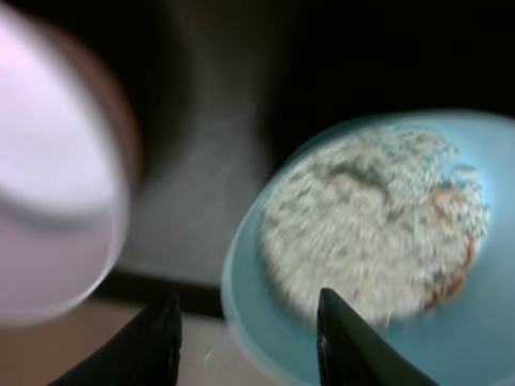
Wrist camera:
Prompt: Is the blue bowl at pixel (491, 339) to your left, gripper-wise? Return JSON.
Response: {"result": false}

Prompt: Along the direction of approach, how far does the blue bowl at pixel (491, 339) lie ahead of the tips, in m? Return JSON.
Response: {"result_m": 0.020}

